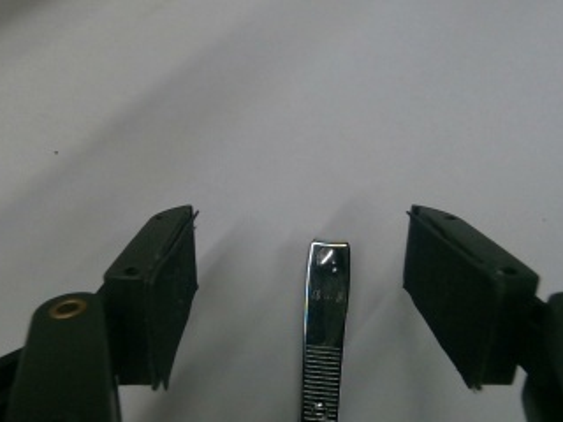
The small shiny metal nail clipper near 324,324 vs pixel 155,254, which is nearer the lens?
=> pixel 155,254
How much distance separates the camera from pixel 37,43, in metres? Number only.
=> 0.151
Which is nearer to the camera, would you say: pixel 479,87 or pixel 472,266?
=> pixel 472,266
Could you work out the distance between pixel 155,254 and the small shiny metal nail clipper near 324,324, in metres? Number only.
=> 0.054
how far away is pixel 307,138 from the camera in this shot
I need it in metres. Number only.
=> 0.137
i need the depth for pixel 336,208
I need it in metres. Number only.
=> 0.126
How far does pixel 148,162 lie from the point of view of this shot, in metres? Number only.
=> 0.129
